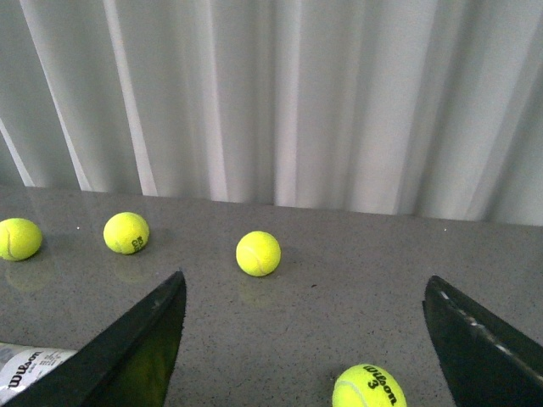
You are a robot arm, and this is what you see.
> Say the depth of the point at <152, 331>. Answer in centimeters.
roughly 8.1 cm
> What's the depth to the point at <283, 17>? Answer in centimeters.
roughly 54.5 cm
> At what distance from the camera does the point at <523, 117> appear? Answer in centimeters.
roughly 58.9 cm
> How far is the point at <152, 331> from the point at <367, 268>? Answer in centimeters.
roughly 50.6 cm
